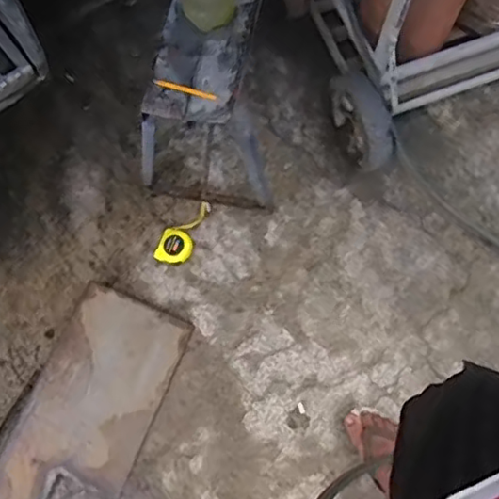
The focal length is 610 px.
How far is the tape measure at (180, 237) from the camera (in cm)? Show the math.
Edges: (202, 202), (173, 265)
Physical size across the line of sight ≈ 16.4 cm
Size in the image = √((202 − 173)² + (265 − 202)²) = 69 px
Depth = focal length × physical size ÷ size in the image = 610 × 16.4 ÷ 69 = 145.0 cm
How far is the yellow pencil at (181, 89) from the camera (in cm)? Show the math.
Edges: (153, 81), (217, 98)
Physical size across the line of sight ≈ 11.8 cm
Size in the image = √((217 − 153)² + (98 − 81)²) = 66 px
Depth = focal length × physical size ÷ size in the image = 610 × 11.8 ÷ 66 = 109.1 cm
